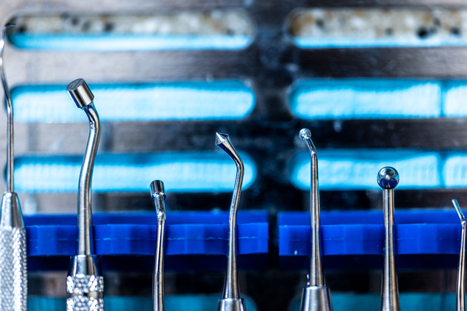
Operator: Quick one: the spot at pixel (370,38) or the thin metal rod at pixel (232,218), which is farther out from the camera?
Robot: The farther one is the spot at pixel (370,38).
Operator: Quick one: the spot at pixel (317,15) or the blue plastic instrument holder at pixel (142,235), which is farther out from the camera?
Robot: The farther one is the spot at pixel (317,15).
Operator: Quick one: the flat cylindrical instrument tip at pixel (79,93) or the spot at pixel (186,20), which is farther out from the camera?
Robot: The farther one is the spot at pixel (186,20).
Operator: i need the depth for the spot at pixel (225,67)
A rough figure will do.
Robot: Approximately 181 mm.
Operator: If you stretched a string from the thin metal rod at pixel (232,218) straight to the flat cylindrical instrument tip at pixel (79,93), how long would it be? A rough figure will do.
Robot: Looks like 44 mm.
